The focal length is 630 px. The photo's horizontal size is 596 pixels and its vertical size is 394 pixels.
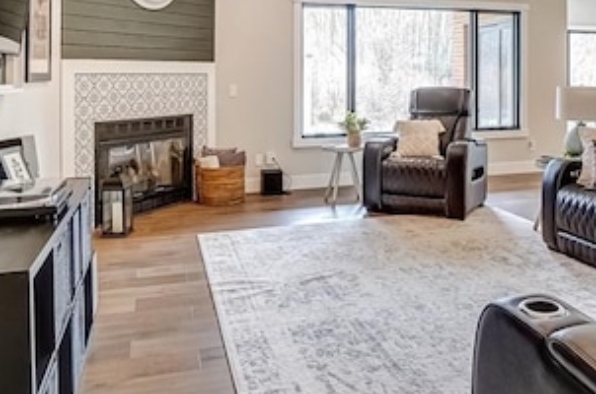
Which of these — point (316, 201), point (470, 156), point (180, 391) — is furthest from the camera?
point (316, 201)

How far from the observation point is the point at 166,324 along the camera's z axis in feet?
11.0

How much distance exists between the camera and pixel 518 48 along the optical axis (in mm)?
7212

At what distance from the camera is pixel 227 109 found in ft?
21.7

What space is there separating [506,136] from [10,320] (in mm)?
6521

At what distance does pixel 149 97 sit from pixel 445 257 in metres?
3.18

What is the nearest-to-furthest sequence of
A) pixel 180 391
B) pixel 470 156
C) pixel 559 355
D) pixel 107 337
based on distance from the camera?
1. pixel 559 355
2. pixel 180 391
3. pixel 107 337
4. pixel 470 156

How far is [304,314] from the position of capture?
3.34 meters

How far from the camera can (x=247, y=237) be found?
4.88 meters

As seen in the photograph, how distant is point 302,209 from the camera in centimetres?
587

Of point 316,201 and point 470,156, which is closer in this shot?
point 470,156

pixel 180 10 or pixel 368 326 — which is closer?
pixel 368 326

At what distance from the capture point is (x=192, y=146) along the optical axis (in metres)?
6.46

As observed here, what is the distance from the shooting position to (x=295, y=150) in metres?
6.86

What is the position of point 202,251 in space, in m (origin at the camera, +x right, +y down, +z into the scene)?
(-0.63, 0.36, 4.59)

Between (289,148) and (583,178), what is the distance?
3.55 m

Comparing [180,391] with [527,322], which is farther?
[180,391]

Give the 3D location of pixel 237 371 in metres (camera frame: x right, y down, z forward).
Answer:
(-0.23, 0.71, 2.78)

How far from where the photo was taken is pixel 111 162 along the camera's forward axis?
5.75 meters

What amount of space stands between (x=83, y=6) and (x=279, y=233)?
2444 mm

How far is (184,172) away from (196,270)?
240 cm

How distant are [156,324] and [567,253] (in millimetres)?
2529

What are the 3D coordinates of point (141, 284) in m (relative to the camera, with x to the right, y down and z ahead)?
(-0.89, 0.50, 3.97)
